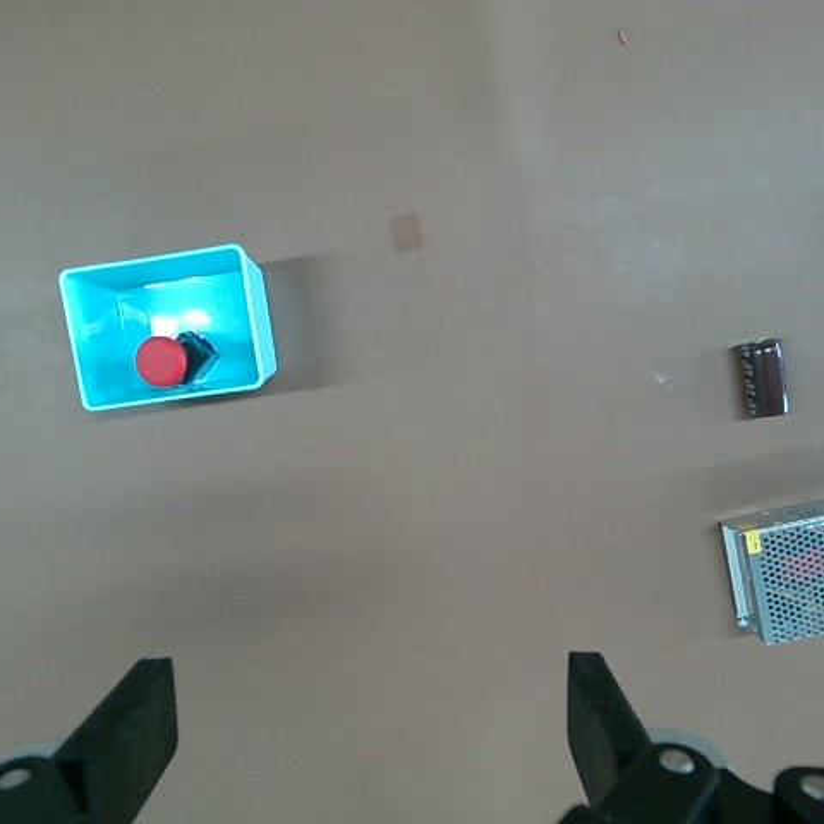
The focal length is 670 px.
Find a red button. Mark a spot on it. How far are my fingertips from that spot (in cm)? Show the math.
Where the fingertips would meet: at (375, 671), depth ≈ 16.4 cm
Red button: at (162, 356), depth ≈ 49.5 cm
Ahead = object depth - fingertip depth = 49.5 - 16.4 = 33.1 cm
Right of the fingertips ≈ -18.0 cm
Down from the fingertips ≈ -10.9 cm
Total distance = sqrt(ahead^2 + right^2 + down^2) = sqrt(33.1^2 + (-18.0)^2 + (-10.9)^2) = 39.2 cm
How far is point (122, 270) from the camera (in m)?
0.509
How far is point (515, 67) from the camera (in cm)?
53.8
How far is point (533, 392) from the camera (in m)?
0.567
